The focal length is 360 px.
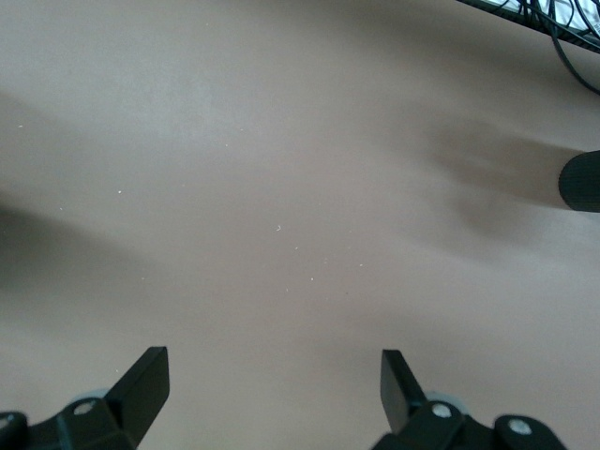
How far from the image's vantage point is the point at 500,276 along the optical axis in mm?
599

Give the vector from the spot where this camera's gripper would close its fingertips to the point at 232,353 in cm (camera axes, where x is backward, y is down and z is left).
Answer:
(-45.1, 15.7, 10.9)

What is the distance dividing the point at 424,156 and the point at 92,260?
57.2cm

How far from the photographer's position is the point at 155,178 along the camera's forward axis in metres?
0.588

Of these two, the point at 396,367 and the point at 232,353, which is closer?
the point at 396,367

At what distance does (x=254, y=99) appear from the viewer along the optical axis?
0.576 metres

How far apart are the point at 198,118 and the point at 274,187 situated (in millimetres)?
163

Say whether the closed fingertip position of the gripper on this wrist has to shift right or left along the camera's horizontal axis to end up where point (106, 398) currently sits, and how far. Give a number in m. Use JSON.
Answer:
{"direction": "left", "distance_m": 0.051}

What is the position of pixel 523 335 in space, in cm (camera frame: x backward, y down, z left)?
(-60.8, 18.4, -37.4)

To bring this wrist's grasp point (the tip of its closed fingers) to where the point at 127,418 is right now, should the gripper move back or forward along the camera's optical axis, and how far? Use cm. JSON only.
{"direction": "back", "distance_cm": 4.8}

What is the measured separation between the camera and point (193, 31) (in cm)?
56.7

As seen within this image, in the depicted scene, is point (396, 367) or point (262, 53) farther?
point (262, 53)

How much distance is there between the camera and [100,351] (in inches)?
24.26

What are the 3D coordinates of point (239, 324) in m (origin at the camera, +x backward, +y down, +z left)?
(-0.610, 0.165, 0.106)

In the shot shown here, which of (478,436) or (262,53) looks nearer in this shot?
(478,436)

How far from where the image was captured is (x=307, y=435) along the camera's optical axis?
628 millimetres

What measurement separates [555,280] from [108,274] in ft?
2.451

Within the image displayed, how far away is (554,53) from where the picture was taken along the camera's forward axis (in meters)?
0.567

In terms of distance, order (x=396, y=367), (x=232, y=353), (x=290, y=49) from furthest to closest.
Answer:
(x=232, y=353), (x=290, y=49), (x=396, y=367)

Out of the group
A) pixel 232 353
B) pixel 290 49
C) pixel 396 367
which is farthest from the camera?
pixel 232 353

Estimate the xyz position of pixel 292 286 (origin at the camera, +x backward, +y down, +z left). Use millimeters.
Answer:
(-603, 99, 17)

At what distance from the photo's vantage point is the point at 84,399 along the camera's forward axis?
11.2 cm

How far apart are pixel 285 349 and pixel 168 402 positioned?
22.6 cm

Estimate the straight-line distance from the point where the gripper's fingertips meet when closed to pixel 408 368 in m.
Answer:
0.061

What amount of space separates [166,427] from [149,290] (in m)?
0.247

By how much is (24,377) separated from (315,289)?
20.69 inches

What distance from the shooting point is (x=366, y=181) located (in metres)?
0.586
